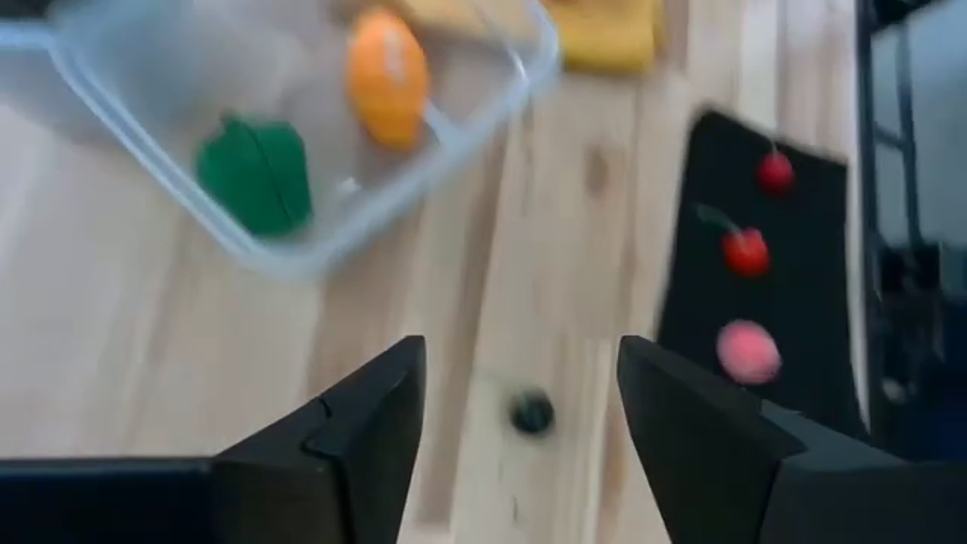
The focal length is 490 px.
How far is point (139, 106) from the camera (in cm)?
22.8
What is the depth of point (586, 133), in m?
0.332
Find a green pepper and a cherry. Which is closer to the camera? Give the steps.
Green pepper: at (253, 168), depth: about 21.2 cm
Cherry: at (744, 244), depth: about 33.4 cm
Comparison: 21.2 < 33.4
Closer to the camera: green pepper
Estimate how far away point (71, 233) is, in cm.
22.7
